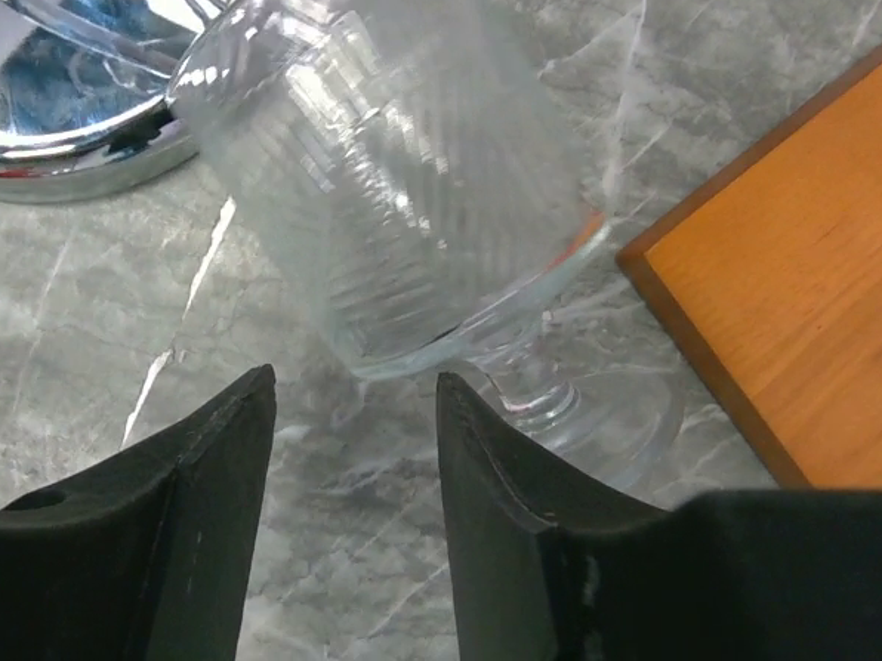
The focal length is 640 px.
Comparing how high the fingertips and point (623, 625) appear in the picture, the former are higher.
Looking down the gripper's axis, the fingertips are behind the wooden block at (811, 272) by 3 centimeters.
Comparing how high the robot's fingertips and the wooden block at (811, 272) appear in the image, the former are lower.
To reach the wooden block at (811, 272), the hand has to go right.
